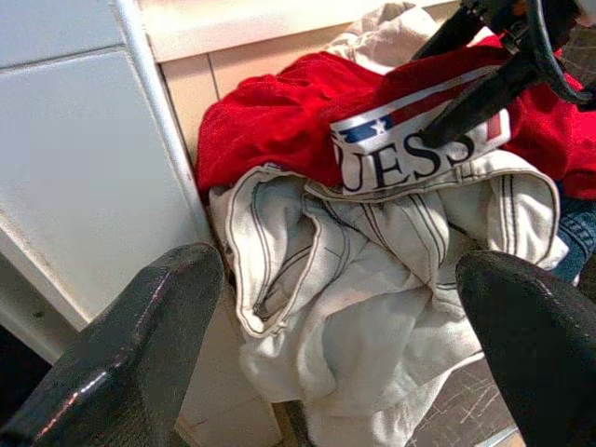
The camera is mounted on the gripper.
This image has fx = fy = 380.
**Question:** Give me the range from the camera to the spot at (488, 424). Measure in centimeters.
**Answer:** Estimated at 44.2 cm.

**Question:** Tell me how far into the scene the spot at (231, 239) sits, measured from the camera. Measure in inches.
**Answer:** Around 11.2 in.

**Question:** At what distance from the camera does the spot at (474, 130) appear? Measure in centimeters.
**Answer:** Around 26.5 cm.

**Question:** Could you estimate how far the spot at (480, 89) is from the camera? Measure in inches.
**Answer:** Roughly 9.0 in from the viewpoint.

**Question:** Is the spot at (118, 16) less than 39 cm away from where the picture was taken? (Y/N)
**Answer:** Y

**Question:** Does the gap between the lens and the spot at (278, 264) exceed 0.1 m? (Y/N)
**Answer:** Y

